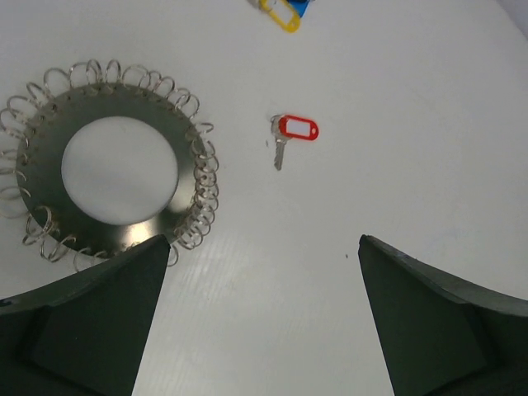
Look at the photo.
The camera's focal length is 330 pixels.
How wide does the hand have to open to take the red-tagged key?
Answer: 0.9 in
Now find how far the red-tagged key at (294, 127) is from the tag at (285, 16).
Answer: 4.4 in
